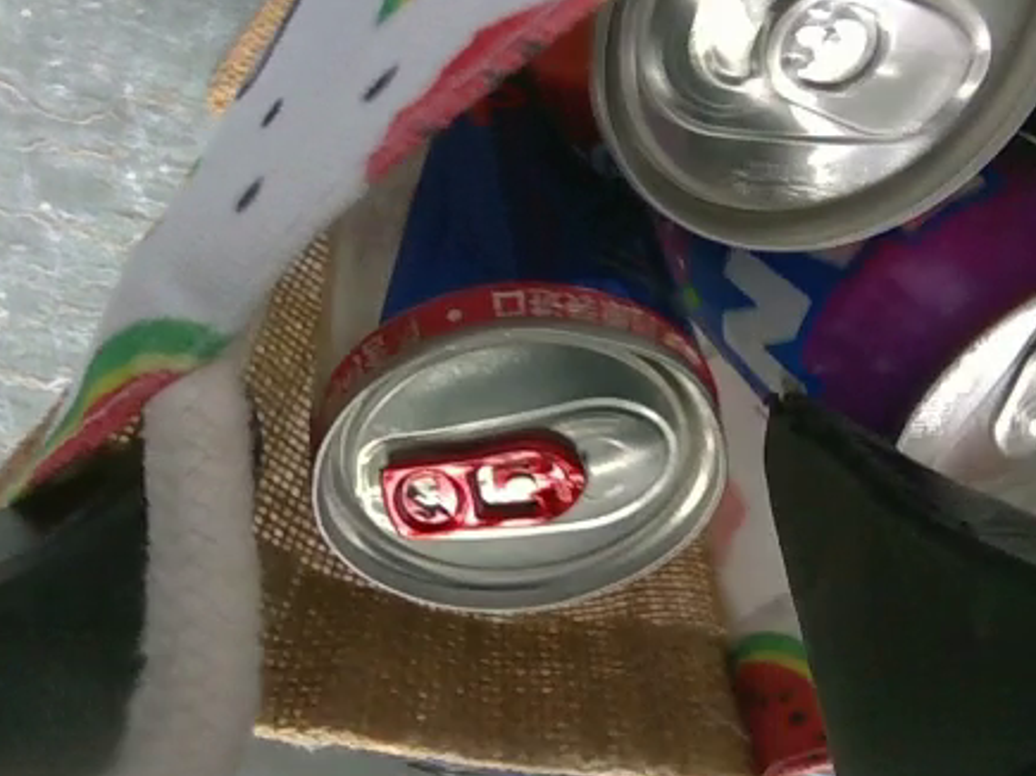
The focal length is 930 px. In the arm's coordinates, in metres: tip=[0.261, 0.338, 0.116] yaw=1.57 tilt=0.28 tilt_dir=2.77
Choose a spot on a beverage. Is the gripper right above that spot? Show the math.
Beverage: at (518, 472)
Where the gripper would land: (510, 424)
Gap right in the picture ≈ -0.002 m
Gap up in the picture ≈ 0.020 m (measured in the arm's xy plane; from this camera angle, the point appears below the landing spot)
Picture right, in the arm's axes = (cos(yaw), sin(yaw)) = (cos(1.57), sin(1.57)) = (0.001, 1.000)
Picture up, in the arm's axes = (-sin(yaw), cos(yaw)) = (-1.000, 0.001)
Move = gap right × picture right + gap up × picture up = -0.002 × (0.001, 1.000) + 0.020 × (-1.000, 0.001) = (-0.020, -0.002) m
New position = tip + move = (0.261, 0.338) + (-0.020, -0.002) = (0.241, 0.336) m
Distance to move = √((-0.020)² + (-0.002)²) = 0.02010 m
Lined up (within 0.02 m)? 0.02010 ≥ 0.02, so no
